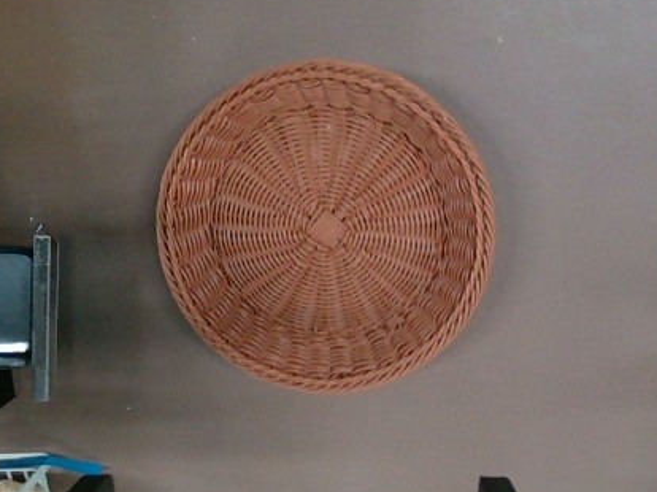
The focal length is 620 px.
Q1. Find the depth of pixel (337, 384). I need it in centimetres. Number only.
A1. 56.4

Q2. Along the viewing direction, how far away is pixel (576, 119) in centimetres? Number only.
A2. 54.9

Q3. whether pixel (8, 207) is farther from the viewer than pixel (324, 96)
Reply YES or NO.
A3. YES

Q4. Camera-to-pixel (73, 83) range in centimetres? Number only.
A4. 57.6

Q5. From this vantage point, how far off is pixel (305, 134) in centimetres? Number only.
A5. 55.4

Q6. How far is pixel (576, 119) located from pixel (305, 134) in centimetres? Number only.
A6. 24.2

